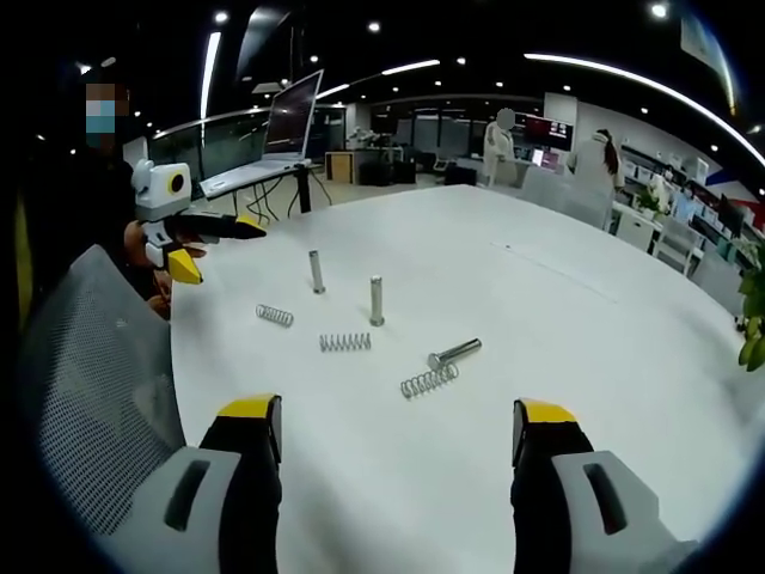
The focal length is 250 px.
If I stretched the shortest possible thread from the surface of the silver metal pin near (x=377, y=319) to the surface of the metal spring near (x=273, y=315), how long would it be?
3.7 inches.
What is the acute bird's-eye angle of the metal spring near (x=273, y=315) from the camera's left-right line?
19 deg.
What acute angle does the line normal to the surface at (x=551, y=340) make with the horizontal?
90 deg.
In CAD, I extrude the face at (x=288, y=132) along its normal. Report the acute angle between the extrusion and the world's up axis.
76 deg.
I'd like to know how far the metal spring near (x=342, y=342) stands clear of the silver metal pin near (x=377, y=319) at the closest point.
0.7 inches.
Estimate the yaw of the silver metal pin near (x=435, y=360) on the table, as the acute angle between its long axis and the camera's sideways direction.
22 deg.
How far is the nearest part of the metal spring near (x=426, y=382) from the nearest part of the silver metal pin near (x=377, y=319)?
3.1 inches.
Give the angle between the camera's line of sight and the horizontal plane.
33 deg.
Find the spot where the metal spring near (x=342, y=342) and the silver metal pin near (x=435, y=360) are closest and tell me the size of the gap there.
2.4 inches.
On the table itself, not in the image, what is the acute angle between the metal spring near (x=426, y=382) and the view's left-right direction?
21 deg.
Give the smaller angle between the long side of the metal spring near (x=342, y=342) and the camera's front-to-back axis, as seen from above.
87 deg.
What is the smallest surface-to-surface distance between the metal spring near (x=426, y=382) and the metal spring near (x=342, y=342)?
2.2 inches.
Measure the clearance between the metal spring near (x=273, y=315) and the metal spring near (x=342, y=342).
2.0 inches.
